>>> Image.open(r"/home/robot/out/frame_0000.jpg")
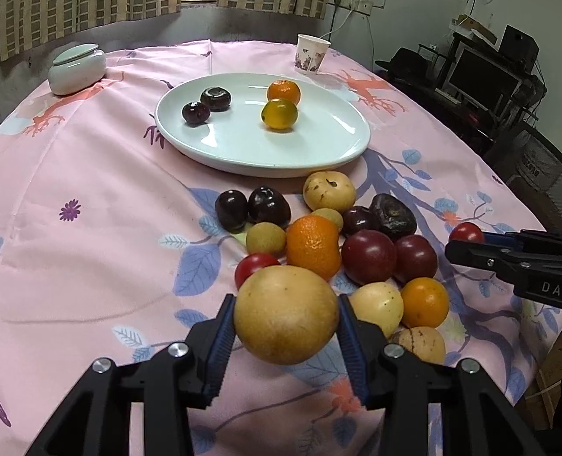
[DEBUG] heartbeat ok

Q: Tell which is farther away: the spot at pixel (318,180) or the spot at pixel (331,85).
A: The farther one is the spot at pixel (331,85).
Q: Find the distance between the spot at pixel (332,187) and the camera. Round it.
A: Maybe 0.22 m.
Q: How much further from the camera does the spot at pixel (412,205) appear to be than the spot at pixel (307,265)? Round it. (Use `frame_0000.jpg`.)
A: The spot at pixel (412,205) sits 0.10 m further back.
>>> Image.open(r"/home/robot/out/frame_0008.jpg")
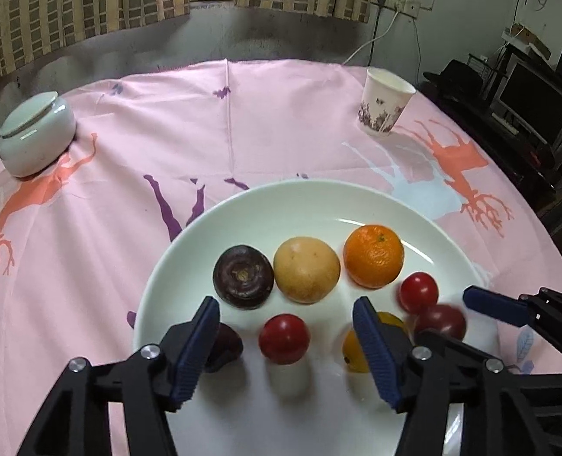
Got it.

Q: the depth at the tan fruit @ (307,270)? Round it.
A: That's 0.17 m.
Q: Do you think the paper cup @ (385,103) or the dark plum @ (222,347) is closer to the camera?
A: The dark plum is nearer.
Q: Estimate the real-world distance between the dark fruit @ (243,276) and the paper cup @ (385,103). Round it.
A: About 0.28 m.
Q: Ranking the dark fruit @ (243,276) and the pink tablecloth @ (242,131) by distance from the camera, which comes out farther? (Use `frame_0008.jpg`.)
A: My answer is the pink tablecloth.
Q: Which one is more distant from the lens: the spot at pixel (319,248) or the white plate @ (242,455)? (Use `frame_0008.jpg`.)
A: Farther: the spot at pixel (319,248)
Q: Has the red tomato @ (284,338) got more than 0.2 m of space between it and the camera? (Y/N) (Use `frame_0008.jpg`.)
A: N
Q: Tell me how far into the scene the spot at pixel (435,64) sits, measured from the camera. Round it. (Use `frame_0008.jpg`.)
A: Its depth is about 0.95 m.
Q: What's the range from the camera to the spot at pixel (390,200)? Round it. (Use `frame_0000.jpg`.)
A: 0.23 m, roughly.
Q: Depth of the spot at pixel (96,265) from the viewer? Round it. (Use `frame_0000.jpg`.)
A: 0.16 m or so.
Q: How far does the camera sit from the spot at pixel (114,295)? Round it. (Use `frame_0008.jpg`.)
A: Around 0.16 m.
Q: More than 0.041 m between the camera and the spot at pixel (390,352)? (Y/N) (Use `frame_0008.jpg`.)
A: Y
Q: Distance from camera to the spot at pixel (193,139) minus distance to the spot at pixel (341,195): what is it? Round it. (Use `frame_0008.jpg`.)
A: Approximately 0.08 m.
